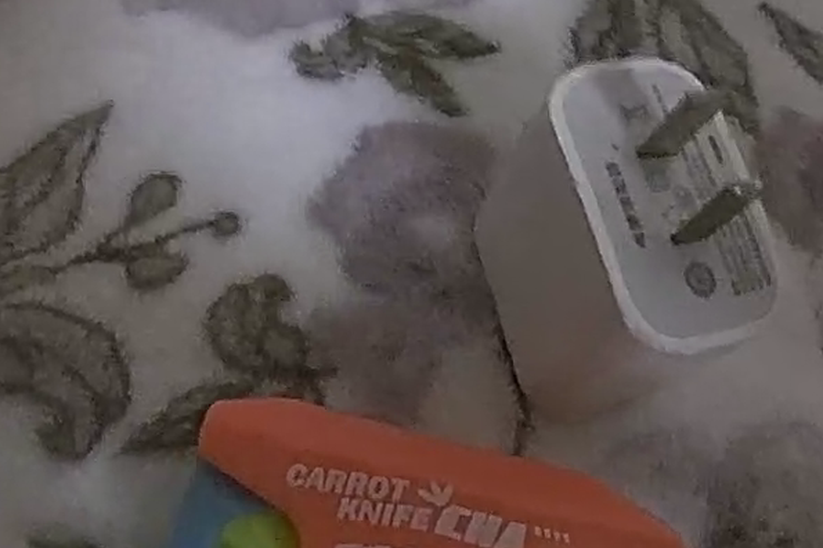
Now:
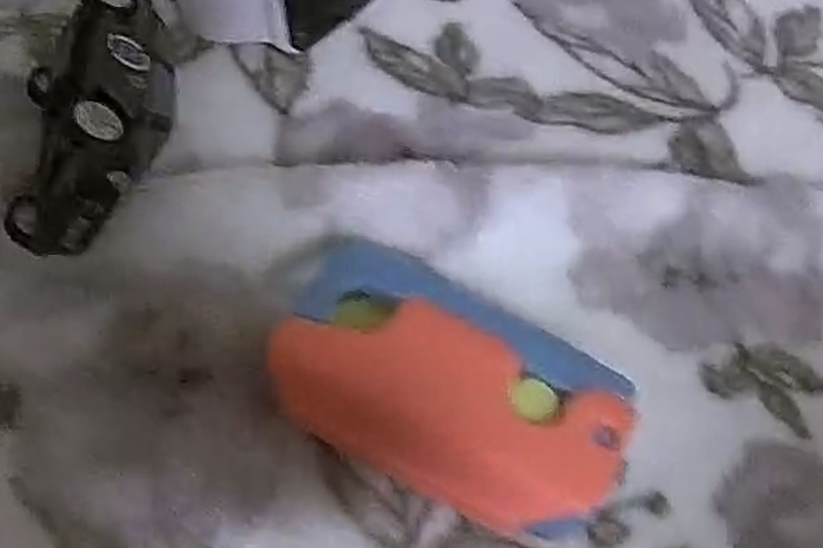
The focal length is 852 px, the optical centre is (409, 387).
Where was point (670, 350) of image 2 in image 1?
[246, 38]
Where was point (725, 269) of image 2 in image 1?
out of view
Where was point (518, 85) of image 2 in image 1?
out of view
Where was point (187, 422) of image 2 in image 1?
out of view
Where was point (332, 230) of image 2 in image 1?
out of view
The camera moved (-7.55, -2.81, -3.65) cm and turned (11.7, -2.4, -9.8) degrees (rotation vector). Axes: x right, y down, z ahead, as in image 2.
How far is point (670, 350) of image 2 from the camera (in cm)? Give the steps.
Match in image 1: (246, 38)
Lens distortion: too large to triangulate
Depth by eye: about 19.2 cm
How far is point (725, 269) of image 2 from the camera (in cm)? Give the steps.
Match in image 1: out of view, so can't triangulate
Depth by eye: about 20.2 cm
